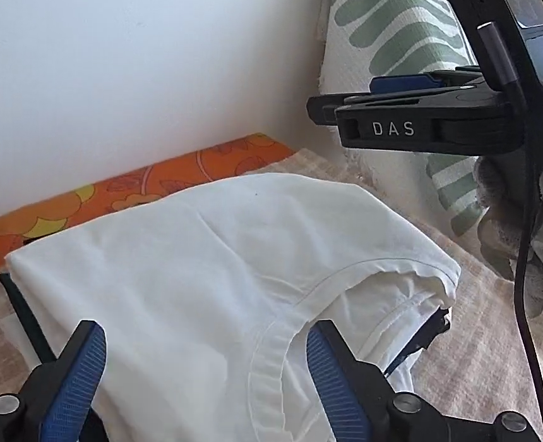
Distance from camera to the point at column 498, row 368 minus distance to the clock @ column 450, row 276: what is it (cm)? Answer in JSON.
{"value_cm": null}
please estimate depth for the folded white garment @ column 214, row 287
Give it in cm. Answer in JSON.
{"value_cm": 21.8}
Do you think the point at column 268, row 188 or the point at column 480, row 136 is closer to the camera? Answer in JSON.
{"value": "point at column 480, row 136"}
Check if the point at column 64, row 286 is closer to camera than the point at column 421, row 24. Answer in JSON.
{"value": true}
